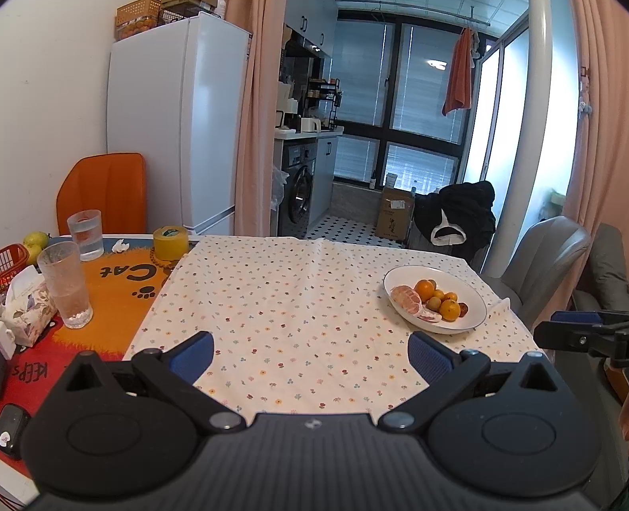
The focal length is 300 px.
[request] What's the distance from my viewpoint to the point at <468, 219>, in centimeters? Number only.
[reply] 127.7
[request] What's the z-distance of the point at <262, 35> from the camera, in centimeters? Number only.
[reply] 107.4
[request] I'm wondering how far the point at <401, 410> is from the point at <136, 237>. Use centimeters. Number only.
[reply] 75.0
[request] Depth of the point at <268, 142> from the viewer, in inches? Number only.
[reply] 53.7
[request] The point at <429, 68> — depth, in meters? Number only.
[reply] 2.320
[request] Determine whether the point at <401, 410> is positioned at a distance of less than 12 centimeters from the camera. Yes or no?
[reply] Yes.
